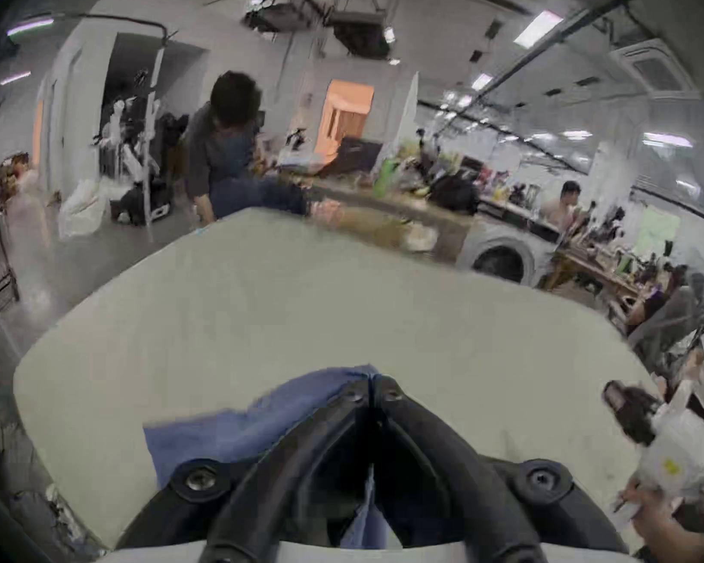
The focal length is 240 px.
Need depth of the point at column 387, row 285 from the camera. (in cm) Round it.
72 cm
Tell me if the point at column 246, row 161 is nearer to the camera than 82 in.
Yes
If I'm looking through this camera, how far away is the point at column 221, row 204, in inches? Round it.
44 in
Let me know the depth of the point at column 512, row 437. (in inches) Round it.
13 in
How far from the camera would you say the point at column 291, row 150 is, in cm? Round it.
309 cm
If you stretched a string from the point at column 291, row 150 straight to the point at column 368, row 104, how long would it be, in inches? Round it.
125 in
